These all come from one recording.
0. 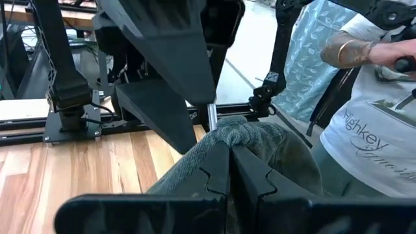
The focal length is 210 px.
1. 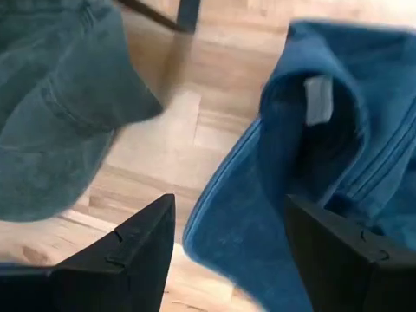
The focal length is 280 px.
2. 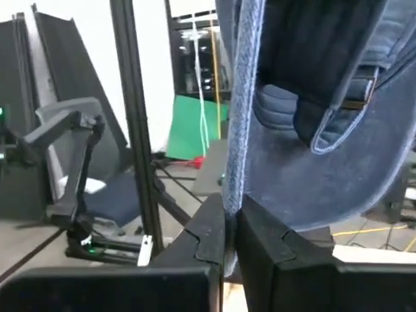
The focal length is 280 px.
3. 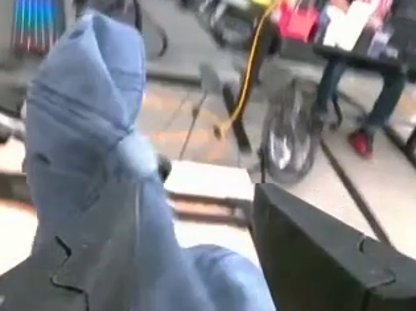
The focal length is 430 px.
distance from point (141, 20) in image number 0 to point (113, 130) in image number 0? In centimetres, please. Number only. 54.4
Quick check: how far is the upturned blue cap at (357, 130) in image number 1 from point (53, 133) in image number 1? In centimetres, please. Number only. 19.2
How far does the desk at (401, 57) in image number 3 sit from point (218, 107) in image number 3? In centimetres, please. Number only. 120.0
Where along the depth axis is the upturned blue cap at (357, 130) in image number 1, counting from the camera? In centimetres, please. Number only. 15.5
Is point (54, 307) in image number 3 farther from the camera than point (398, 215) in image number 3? No.
